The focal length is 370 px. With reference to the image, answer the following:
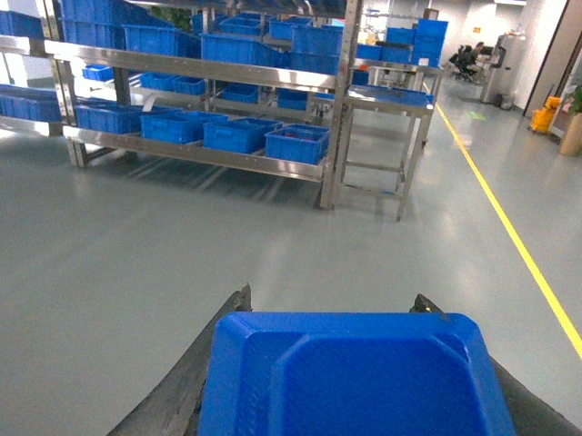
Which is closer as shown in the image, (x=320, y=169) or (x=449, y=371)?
(x=449, y=371)

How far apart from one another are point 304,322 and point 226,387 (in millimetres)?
17

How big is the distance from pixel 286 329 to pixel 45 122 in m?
3.18

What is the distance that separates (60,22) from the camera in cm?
233.7

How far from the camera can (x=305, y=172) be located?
2341mm

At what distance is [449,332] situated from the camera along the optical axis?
2.51 inches

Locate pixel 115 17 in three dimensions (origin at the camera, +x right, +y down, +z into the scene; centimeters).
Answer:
(-111.0, -127.5, 221.7)

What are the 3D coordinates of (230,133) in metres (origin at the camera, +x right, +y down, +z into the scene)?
(-0.443, -0.616, 2.398)

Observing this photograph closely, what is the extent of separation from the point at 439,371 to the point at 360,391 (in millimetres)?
13

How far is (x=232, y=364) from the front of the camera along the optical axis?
6.1 cm

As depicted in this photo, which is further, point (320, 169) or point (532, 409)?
point (320, 169)

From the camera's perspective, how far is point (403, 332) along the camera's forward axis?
0.06 meters

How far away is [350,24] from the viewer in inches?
78.84

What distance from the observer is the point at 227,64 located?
2.12 metres

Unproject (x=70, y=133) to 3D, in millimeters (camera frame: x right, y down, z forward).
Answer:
(-1605, -660, 2580)

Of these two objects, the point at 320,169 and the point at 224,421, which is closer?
the point at 224,421

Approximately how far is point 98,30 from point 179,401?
9.020 feet

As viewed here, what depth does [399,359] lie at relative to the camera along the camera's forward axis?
0.201 feet

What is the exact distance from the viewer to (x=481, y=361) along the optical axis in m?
0.06
